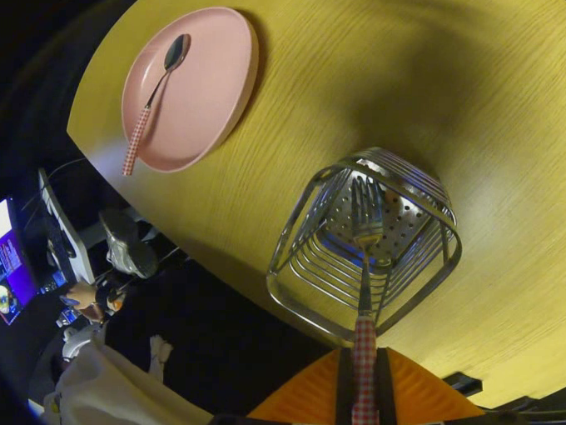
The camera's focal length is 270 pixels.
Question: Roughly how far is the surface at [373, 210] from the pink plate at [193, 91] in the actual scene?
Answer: 22.4 cm

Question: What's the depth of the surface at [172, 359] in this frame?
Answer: 26.9 cm

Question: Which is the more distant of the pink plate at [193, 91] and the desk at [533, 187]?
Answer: the pink plate

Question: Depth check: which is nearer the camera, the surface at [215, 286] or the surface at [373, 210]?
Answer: the surface at [373, 210]

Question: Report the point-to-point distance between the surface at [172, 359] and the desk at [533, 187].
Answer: 41.6 cm

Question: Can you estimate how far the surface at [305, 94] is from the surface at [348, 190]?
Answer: 9.6 cm

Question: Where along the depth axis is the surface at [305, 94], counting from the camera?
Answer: 20.0 cm

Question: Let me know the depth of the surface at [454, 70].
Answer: 13.8 cm

